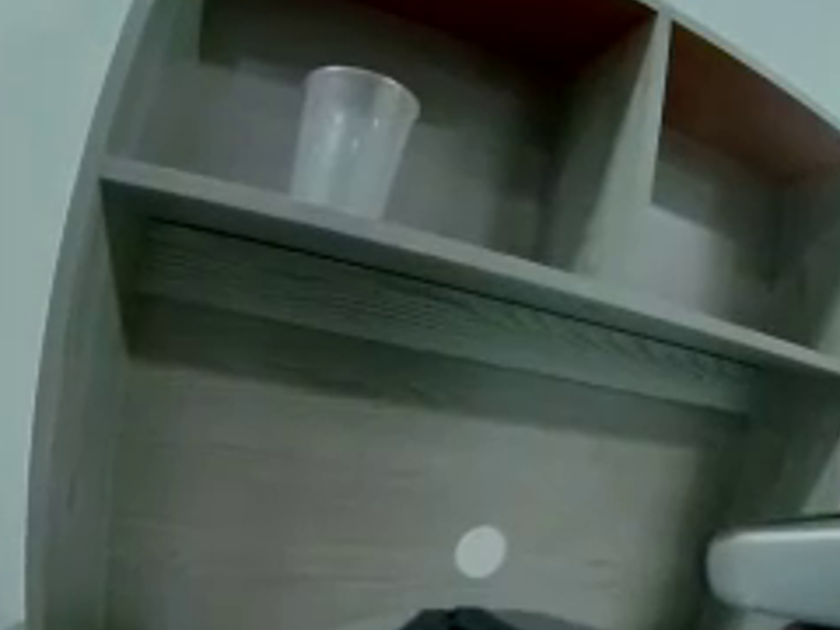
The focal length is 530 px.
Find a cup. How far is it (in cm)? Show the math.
Pixel: (348, 134)
Opposite edges: (300, 127), (401, 154)
Span in the image = sqrt((401 - 300)**2 + (154 - 127)**2) = 105 px
True span ~ 5.6 cm
Distance = focal length * true span / span in the image = 530 * 5.6 / 105 = 28.3 cm
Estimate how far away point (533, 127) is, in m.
0.43
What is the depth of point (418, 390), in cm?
41.6
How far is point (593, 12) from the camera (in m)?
0.33
